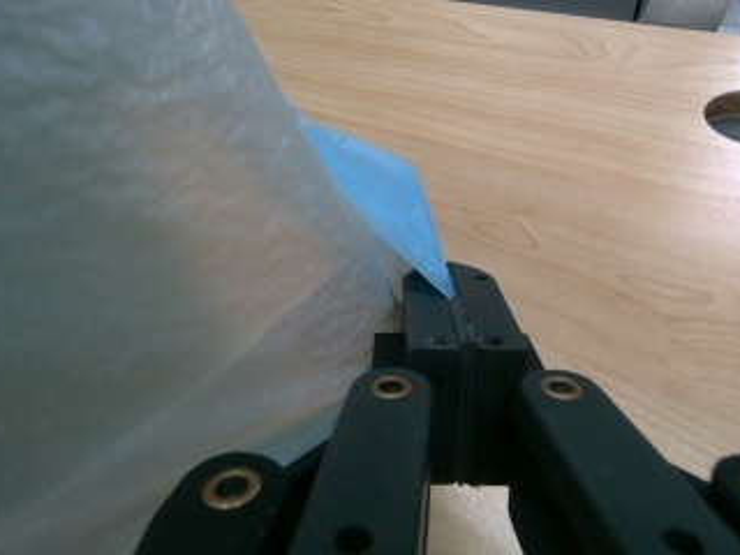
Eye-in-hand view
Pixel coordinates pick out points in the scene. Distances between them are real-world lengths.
Give me the direct distance from pixel (616, 343) to pixel (583, 156).
approximately 11.3 cm
Now determine: pixel (697, 56) or pixel (616, 343), which is farther from the camera?
pixel (697, 56)
What's the camera depth reading for pixel (593, 119)?
approximately 27.4 cm
farther from camera: pixel (345, 119) or pixel (648, 163)?
pixel (345, 119)
What is the distance between the camera and pixel (274, 26)?
approximately 41.3 cm
How far would I have to move to get from pixel (593, 119) to pixel (274, 26) in a straight line?
approximately 27.2 cm
